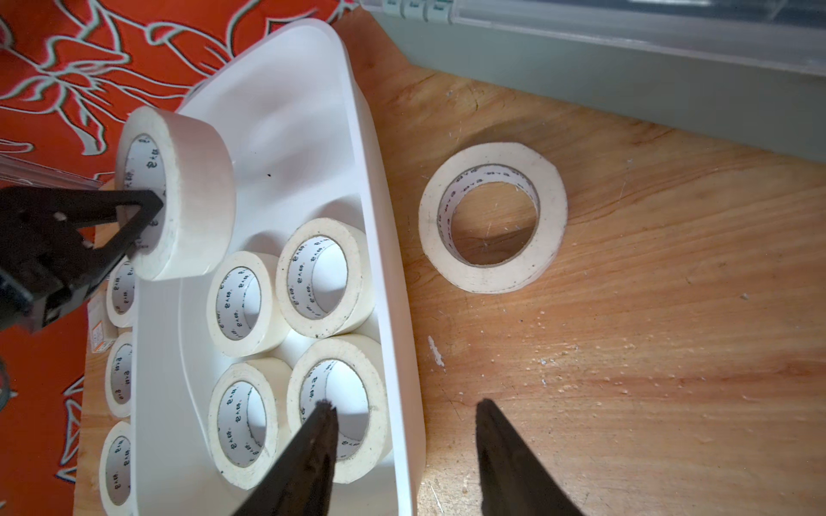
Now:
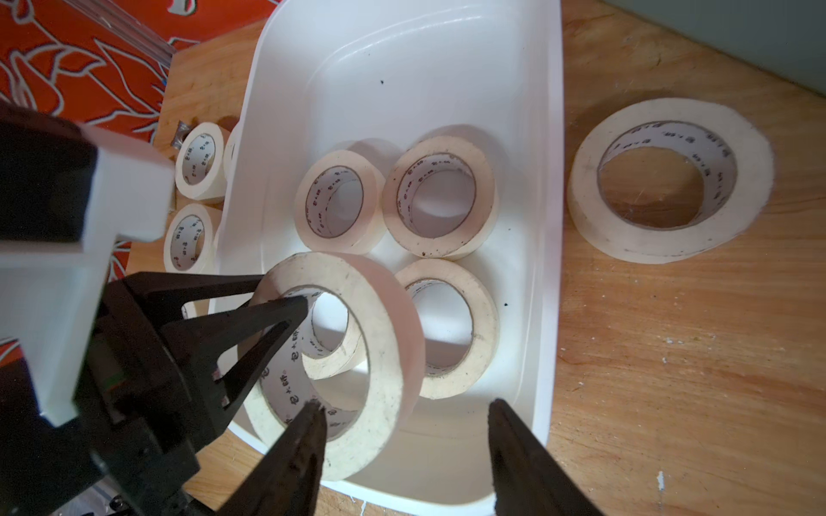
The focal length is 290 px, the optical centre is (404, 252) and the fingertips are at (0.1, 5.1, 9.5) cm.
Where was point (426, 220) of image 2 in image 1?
[325, 298]
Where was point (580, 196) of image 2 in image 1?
[428, 249]
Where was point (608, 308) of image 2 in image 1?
[488, 342]
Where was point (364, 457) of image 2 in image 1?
out of view
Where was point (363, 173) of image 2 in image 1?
[257, 269]
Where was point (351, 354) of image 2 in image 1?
[273, 453]
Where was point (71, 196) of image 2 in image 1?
out of view
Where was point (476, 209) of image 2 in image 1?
[350, 282]
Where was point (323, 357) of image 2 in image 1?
[252, 463]
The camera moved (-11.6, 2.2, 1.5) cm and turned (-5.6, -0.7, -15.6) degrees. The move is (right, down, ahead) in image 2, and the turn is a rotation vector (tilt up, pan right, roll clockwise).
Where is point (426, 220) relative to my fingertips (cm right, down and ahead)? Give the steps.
Same point in image 1: (325, 298)
Lens distortion: small
Without the rotation = (325, 298) rotated by (5.6, 0.7, 15.6) degrees = (324, 247)
Parallax in x = 324 − 426 = -102 px
Pixels from centre = 324 − 404 = -80 px
Depth = (focal length × move right − pixels from centre × move ahead) ÷ parallax = (290 × (-11.6) − (-80) × 1.5) ÷ (-102) = (-3364 − (-120)) ÷ (-102) = -3244 ÷ (-102) = 31.8 cm
Right of the camera ≈ 2.4 cm
Down from the camera ≈ -3.3 cm
From the fingertips = (right, down, depth) − fingertips = (2.4, -3.3, 31.8) − (0.1, 5.1, 9.5) = (2.3, -8.4, 22.3) cm
Between the fingers? no
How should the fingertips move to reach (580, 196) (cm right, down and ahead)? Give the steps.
Same point in image 1: (428, 249)
Lens distortion: small
Without the rotation = (428, 249) rotated by (5.6, 0.7, 15.6) degrees = (435, 228)
Parallax in x = 435 − 580 = -145 px
Pixels from centre = 435 − 404 = 31 px
Depth = (focal length × move right − pixels from centre × move ahead) ÷ parallax = (290 × (-11.6) − 31 × 1.5) ÷ (-145) = (-3364 − 46.5) ÷ (-145) = -3410.5 ÷ (-145) = 23.5 cm
Right of the camera ≈ 14.3 cm
Down from the camera ≈ -4.3 cm
From the fingertips = (right, down, depth) − fingertips = (14.3, -4.3, 23.5) − (0.1, 5.1, 9.5) = (14.2, -9.4, 14.0) cm
Between the fingers? no
